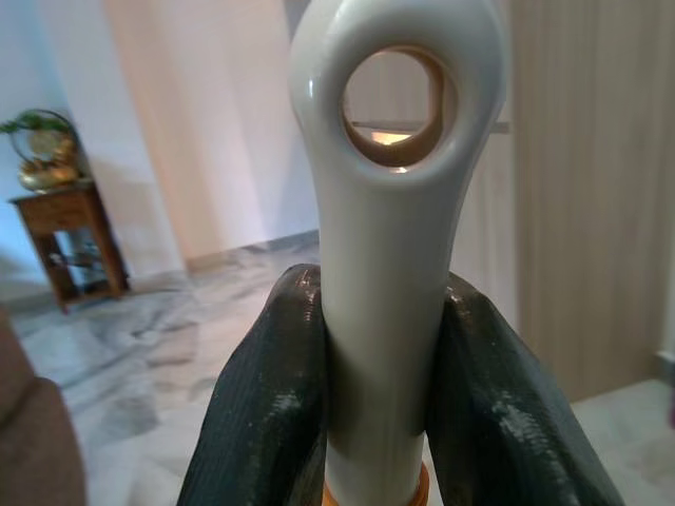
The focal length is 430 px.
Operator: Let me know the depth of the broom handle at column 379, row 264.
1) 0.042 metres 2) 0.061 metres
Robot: 2) 0.061 metres
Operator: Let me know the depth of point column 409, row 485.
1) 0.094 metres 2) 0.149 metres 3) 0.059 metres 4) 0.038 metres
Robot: 1) 0.094 metres
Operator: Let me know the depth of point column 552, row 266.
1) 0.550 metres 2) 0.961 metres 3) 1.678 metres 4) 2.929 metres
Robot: 2) 0.961 metres
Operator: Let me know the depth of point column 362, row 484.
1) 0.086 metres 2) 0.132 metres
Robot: 1) 0.086 metres
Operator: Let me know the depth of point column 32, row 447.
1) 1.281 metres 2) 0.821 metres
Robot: 2) 0.821 metres
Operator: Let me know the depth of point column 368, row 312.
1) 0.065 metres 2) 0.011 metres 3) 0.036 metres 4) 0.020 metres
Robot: 1) 0.065 metres
